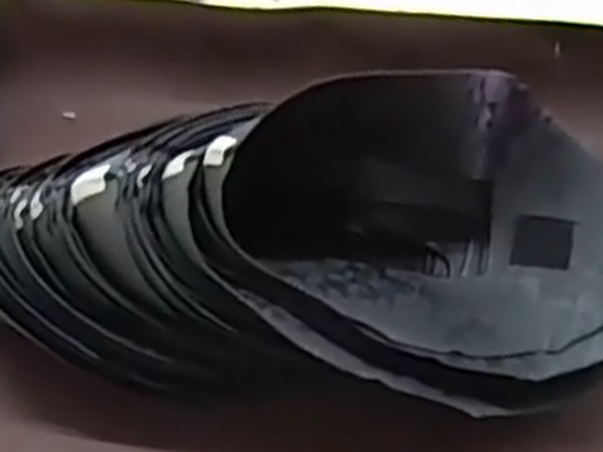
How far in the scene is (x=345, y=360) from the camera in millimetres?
469

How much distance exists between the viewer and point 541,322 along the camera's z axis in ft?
1.658

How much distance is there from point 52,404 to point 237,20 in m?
0.345

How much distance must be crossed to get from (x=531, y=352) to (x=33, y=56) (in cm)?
47.0

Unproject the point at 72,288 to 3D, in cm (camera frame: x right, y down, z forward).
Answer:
(-12.6, 3.5, 51.8)

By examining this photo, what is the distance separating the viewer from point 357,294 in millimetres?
481

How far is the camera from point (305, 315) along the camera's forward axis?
18.72 inches

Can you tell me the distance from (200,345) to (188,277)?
3.7 cm

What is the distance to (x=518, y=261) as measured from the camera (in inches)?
21.00

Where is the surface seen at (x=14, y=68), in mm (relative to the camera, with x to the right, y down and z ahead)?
(-231, -126, 759)

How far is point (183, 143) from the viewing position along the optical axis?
54.0cm

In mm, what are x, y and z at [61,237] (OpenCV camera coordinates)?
(-134, 7, 526)

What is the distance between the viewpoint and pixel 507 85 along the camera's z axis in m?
0.507

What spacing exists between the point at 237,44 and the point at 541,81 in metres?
0.231

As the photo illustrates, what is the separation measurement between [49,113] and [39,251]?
0.276m

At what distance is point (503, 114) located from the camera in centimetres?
50.8

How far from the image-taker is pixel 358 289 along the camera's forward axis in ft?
1.591
